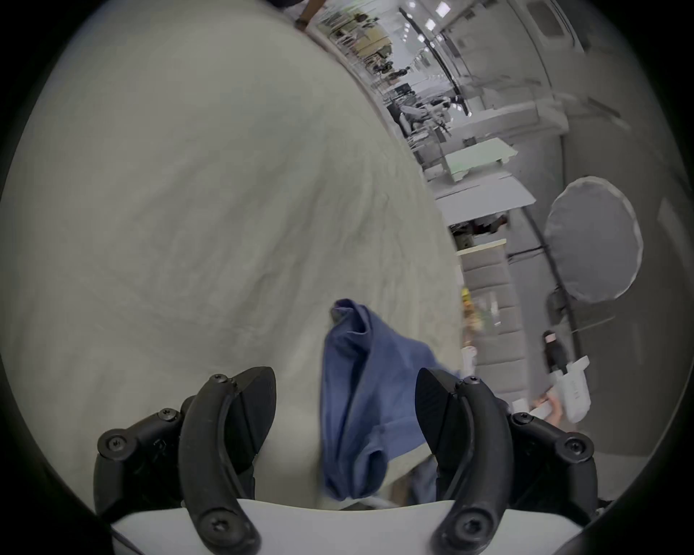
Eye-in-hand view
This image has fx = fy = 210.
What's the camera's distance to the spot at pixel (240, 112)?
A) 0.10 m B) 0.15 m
A
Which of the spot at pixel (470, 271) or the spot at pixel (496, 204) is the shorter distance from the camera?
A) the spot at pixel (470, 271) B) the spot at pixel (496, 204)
A
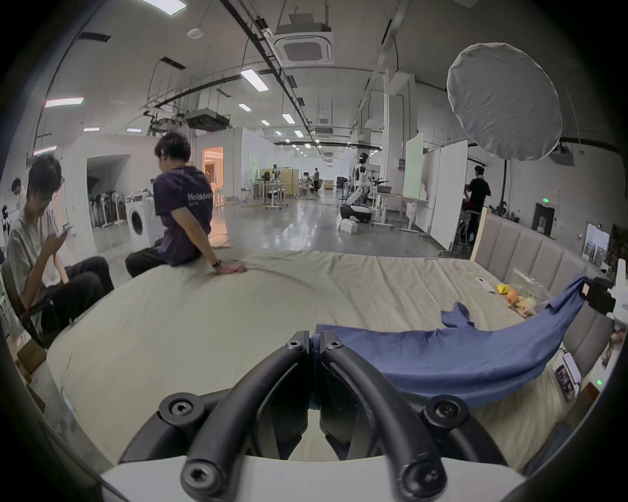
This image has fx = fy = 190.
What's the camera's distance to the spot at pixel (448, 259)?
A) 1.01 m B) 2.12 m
A
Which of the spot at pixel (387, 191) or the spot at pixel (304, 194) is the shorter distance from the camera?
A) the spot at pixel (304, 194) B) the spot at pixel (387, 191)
B
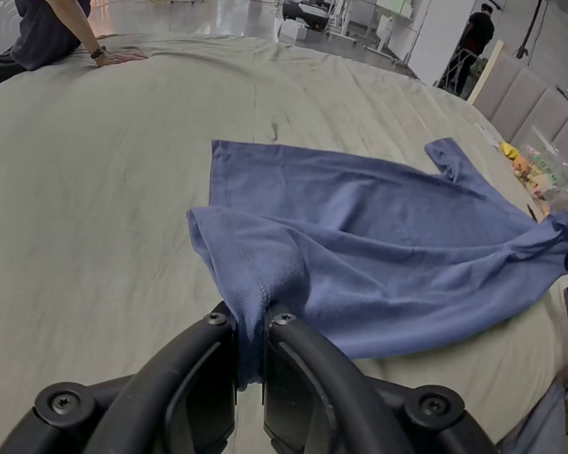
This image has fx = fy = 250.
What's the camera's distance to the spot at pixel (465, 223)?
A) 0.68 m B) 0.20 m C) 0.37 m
C
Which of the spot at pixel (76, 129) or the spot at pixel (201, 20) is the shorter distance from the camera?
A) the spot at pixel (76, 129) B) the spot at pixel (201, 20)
A
